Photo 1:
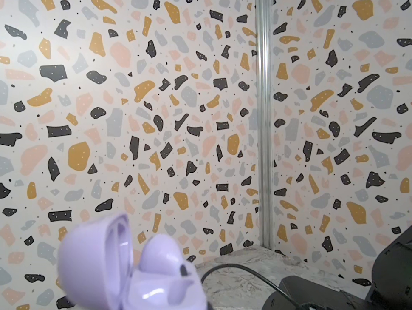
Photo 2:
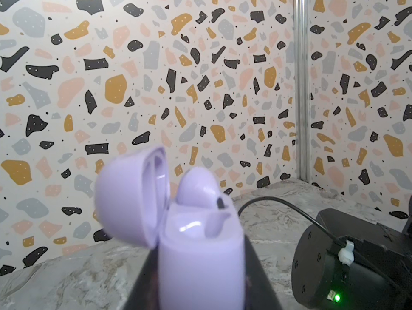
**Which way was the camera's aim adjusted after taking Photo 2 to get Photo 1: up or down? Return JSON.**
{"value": "up"}

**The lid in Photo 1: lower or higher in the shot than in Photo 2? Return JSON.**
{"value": "lower"}

